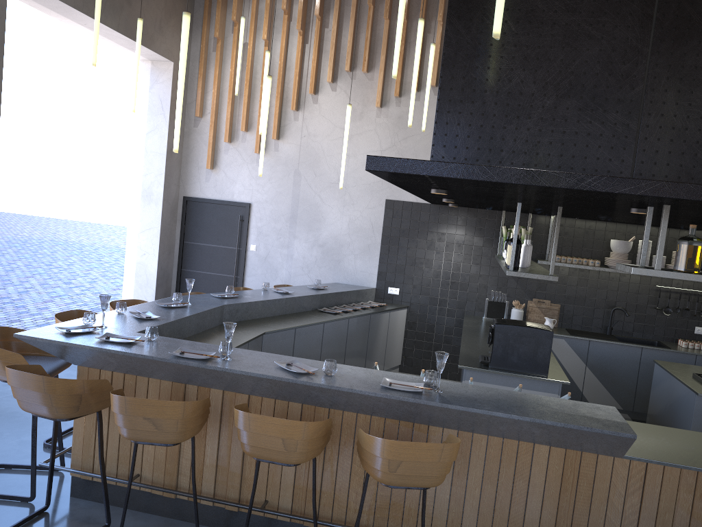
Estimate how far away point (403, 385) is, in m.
3.507
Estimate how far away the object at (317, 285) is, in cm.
759.6
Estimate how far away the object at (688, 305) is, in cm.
741.0
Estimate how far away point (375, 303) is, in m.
7.893
